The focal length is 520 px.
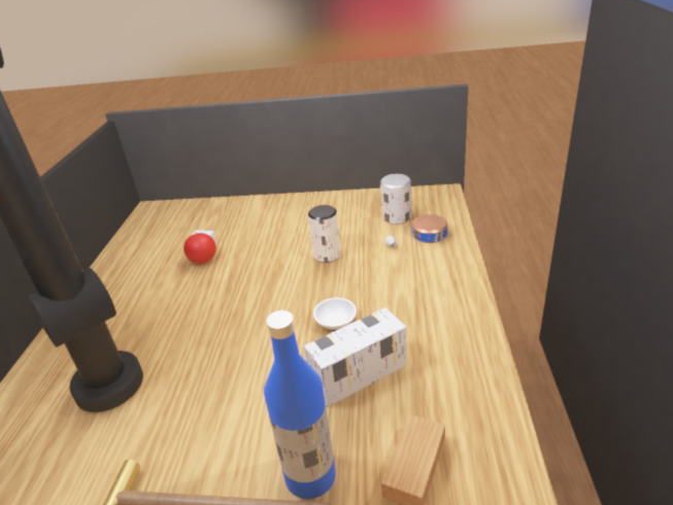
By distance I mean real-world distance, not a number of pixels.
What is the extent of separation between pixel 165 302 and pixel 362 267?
445 millimetres

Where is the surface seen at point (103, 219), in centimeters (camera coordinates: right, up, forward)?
(-61.7, 8.9, 136.7)

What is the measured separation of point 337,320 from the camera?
3.434 feet

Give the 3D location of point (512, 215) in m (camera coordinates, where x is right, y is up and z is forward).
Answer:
(0.829, 0.173, 2.483)

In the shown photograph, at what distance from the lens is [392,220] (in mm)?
1324

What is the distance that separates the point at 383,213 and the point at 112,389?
0.747 meters

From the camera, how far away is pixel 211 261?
1270 millimetres

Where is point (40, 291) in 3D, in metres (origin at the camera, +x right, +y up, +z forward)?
(-0.456, -0.059, 0.796)

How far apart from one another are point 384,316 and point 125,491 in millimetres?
478

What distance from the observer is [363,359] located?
0.867m

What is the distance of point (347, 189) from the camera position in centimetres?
151.3

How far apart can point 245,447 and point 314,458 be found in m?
0.171

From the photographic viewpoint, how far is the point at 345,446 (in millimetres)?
811

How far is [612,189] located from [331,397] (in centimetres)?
78.1

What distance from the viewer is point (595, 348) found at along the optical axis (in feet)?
4.322

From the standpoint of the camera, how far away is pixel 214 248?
1.250m

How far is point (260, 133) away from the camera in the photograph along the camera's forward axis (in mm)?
1432

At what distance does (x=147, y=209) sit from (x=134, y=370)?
27.96 inches
